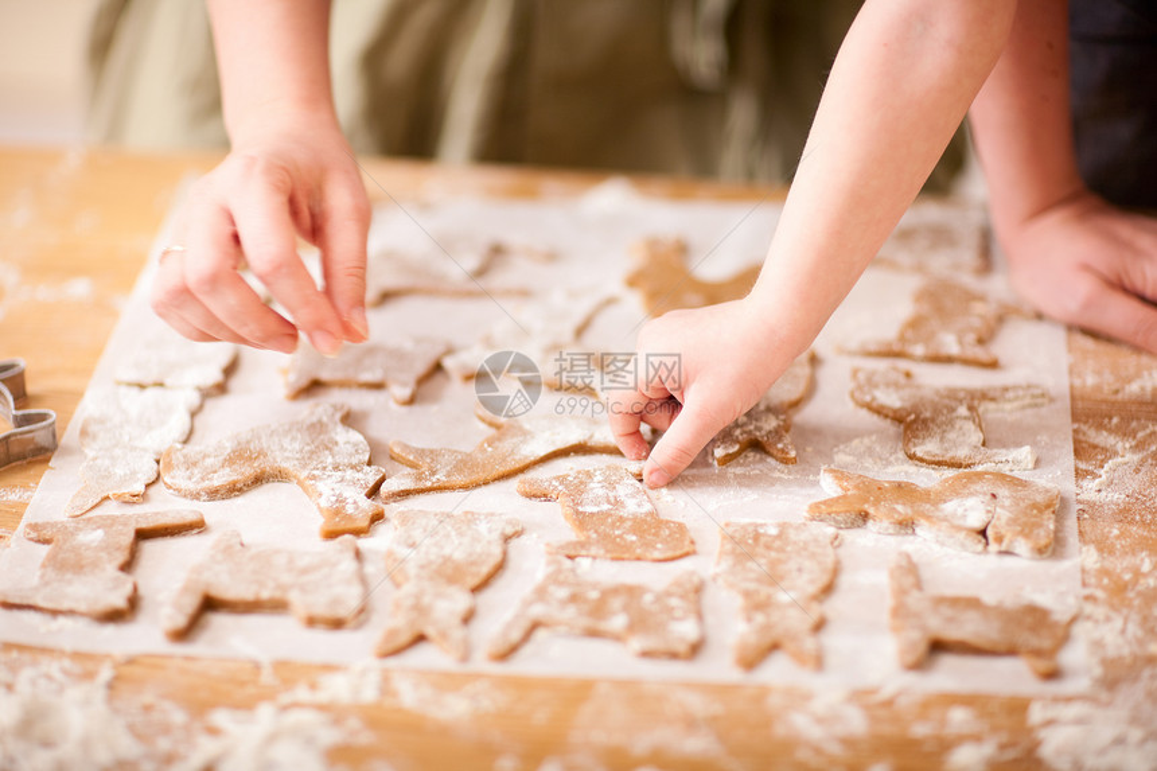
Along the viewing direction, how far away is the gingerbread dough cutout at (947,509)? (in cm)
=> 56.1 centimetres
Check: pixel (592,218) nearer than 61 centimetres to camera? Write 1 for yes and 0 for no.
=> 0
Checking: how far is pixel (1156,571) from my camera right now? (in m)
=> 0.542 metres
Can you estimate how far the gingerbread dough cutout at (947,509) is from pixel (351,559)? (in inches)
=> 8.3 inches
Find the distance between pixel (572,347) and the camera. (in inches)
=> 26.3 inches
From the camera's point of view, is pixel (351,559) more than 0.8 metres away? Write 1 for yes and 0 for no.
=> 0
